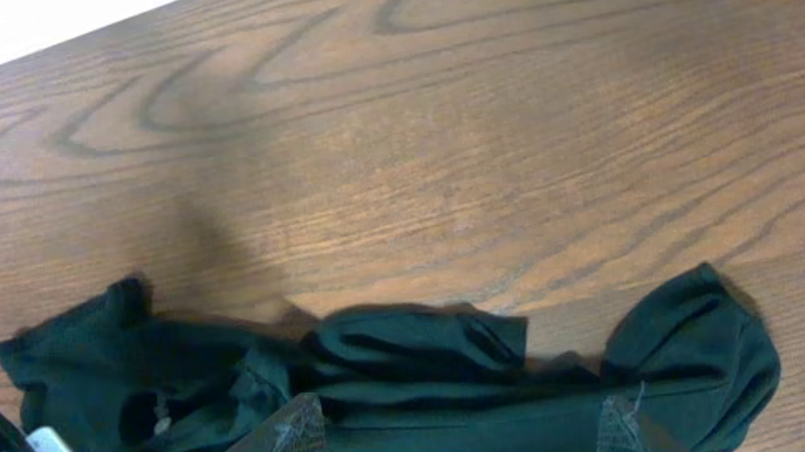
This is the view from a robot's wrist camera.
The distance from the fingertips to the black cloth at <461, 431> is 0.302 metres.
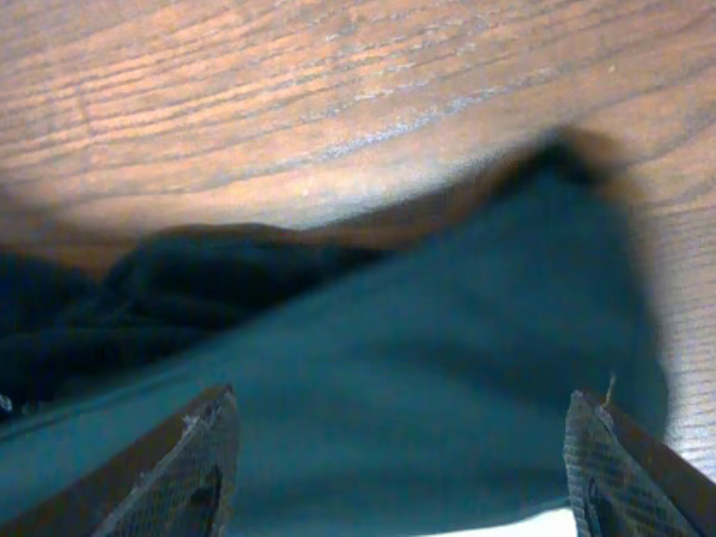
The distance from the fingertips to the cloth at <405, 358> is 0.153 metres.
